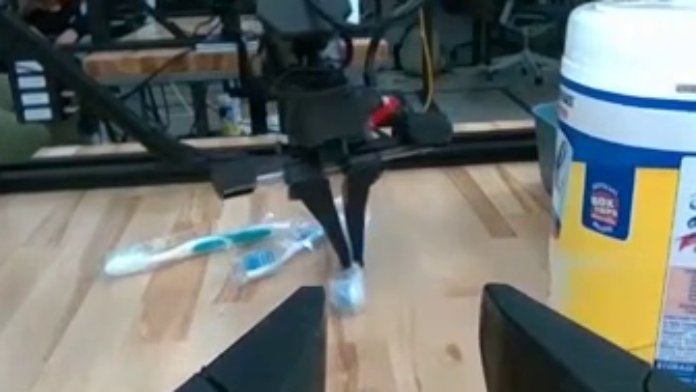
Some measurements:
depth of the surface at x=599, y=162
In inches, please. Answer: 8.0 inches.
depth of the surface at x=597, y=270
In inches, please. Answer: 8.5 inches.
depth of the surface at x=672, y=67
In inches, please. Answer: 7.2 inches.
depth of the surface at x=680, y=191
In inches, please. Answer: 7.7 inches.
depth of the surface at x=102, y=382
In inches, please. Answer: 16.0 inches.
depth of the surface at x=485, y=274
In inches, please. Answer: 20.3 inches.
